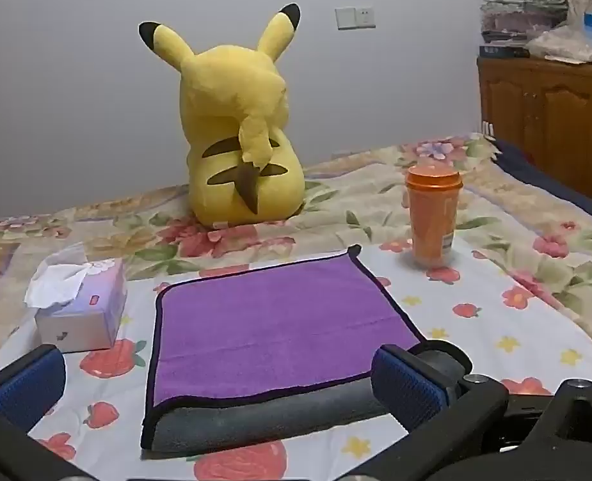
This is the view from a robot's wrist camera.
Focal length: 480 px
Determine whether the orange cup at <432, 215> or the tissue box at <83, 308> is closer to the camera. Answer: the tissue box
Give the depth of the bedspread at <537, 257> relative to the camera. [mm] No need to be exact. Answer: 676 millimetres
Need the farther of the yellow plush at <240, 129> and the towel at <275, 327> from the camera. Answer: the yellow plush
